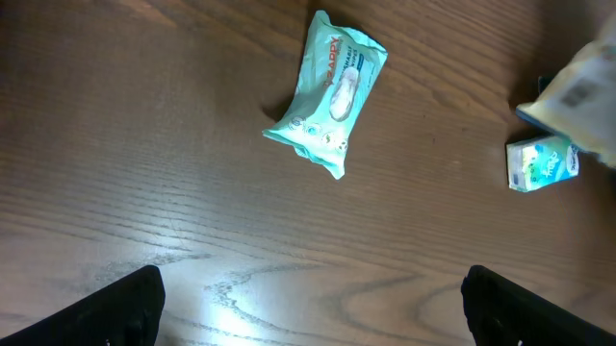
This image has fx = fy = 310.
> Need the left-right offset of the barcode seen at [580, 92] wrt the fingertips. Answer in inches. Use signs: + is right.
9.3
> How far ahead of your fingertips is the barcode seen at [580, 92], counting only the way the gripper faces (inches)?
8.0
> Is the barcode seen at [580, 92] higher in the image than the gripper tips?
yes
